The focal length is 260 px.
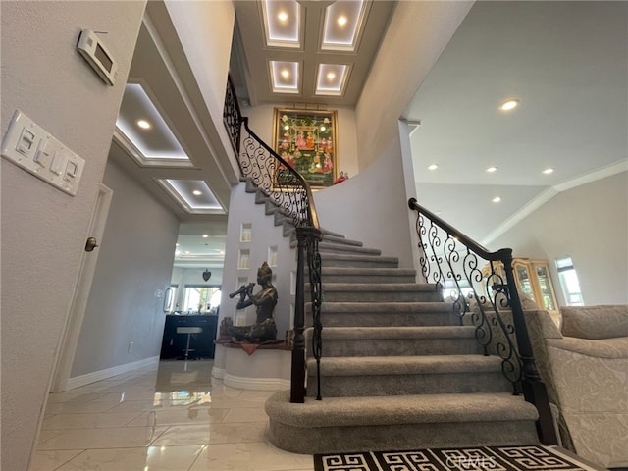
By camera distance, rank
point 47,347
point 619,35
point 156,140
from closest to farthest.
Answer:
point 47,347 < point 619,35 < point 156,140

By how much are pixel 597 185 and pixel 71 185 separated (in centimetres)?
719

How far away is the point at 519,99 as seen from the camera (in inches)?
120

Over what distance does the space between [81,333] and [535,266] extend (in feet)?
27.4

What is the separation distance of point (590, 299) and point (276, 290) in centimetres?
592

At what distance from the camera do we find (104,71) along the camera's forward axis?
42.4 inches

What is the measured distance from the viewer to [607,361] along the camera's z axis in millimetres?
1519

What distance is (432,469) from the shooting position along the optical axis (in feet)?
3.92

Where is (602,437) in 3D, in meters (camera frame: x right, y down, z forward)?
(1.55, 1.08, 1.42)

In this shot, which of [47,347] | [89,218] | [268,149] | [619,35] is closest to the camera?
[47,347]

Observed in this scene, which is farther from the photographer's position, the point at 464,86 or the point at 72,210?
the point at 464,86

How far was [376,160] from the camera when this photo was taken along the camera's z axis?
4.31 metres

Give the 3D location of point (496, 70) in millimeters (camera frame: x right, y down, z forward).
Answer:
(1866, -1695, 2713)

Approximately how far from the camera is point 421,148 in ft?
13.3

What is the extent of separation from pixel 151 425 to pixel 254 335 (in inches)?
53.8

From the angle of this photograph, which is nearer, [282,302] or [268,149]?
[282,302]

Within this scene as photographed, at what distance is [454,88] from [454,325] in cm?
256

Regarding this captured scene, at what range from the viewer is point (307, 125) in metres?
6.33

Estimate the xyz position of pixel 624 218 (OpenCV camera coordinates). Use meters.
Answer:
(5.28, -0.29, 4.50)

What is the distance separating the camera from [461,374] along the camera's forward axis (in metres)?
1.75

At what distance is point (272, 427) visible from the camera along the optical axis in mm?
1540

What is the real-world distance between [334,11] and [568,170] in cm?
502

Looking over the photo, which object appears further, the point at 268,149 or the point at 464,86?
the point at 268,149
